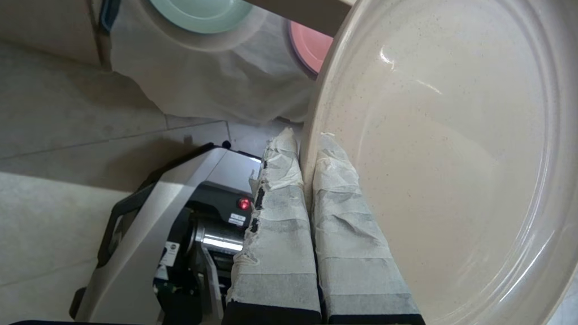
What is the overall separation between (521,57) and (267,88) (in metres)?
0.543

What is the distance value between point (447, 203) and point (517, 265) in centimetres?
5.5

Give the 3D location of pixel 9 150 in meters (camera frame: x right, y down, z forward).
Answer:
(-0.701, -0.031, 0.883)

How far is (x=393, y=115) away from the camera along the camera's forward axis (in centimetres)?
16.4

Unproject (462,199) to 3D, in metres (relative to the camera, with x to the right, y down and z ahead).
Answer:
(0.085, 0.018, 0.183)

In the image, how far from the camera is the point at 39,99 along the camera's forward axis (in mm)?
900

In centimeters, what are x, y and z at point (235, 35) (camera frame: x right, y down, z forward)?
(-9.1, -21.5, 62.0)

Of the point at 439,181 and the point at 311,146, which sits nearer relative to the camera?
the point at 311,146

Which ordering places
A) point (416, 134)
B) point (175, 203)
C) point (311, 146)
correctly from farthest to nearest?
point (175, 203)
point (416, 134)
point (311, 146)

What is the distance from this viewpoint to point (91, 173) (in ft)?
3.201

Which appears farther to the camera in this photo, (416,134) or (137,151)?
(137,151)

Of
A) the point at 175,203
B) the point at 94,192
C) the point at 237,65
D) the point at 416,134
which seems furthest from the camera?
the point at 94,192

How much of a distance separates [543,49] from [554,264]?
0.106m

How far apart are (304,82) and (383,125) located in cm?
55.0

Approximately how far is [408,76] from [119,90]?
97.9 cm

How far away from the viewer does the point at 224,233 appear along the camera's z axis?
94.4cm

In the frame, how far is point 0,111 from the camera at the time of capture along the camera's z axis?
2.841 feet

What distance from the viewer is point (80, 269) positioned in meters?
0.994

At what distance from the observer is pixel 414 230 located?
0.172m

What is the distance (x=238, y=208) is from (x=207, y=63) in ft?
1.428

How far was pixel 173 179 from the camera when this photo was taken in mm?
846

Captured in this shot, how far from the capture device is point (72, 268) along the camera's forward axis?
3.224 ft

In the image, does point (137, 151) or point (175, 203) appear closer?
point (175, 203)
